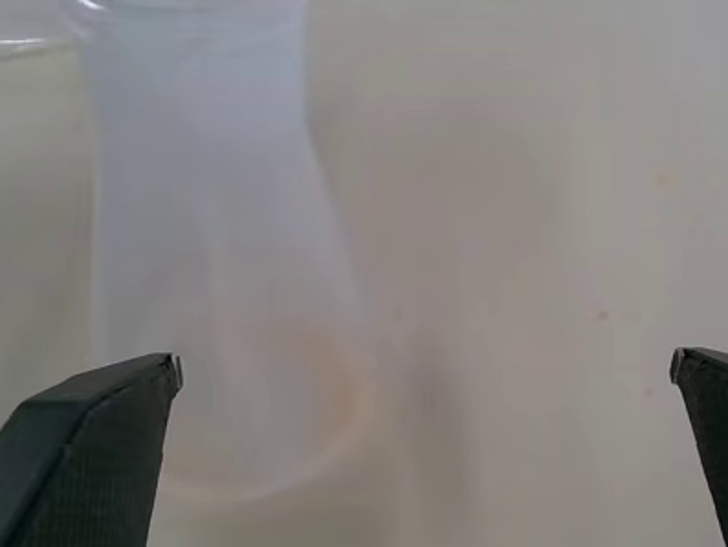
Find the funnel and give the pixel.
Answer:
[13,0]

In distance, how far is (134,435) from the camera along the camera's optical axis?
84mm

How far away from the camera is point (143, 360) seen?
9.9 centimetres

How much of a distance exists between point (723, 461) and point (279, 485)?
0.137 metres

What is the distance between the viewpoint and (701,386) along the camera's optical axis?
93mm

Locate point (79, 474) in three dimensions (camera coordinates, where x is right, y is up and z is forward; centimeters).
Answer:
(-2.7, -1.9, 6.9)

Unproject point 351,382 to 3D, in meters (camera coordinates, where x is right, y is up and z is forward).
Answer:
(-0.004, -0.035, 0.228)

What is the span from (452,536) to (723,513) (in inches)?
4.33

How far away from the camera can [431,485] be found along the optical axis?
0.199 meters

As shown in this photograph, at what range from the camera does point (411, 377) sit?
230mm

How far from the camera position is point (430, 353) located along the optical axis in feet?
0.779

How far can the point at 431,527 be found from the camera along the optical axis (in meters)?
0.188

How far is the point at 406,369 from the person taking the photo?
232mm
